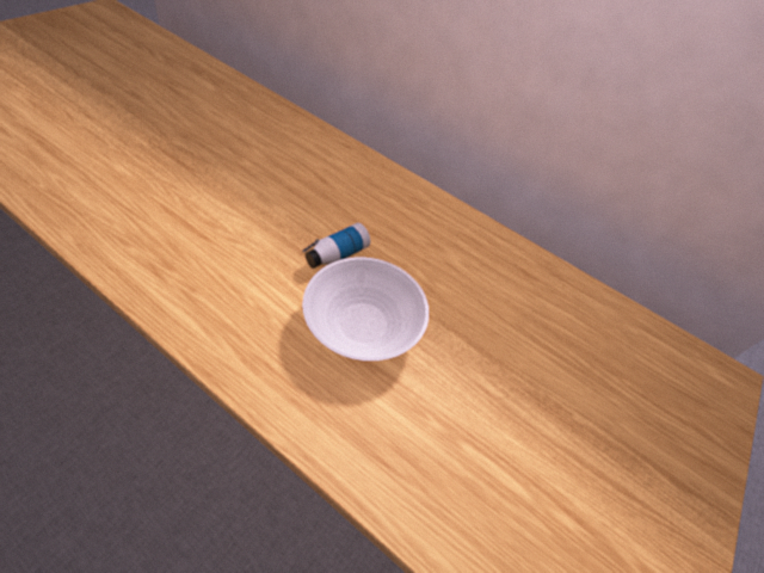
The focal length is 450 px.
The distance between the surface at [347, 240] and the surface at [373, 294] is 0.101 m.
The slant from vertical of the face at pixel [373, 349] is 49 degrees.
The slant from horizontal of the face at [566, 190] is 90 degrees.
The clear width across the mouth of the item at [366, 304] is 0.176 m.
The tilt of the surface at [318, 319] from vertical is 45 degrees.
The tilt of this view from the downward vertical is 39 degrees.
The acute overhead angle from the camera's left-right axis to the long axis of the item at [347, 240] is 40 degrees.
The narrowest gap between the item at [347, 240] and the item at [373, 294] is 0.030 m.
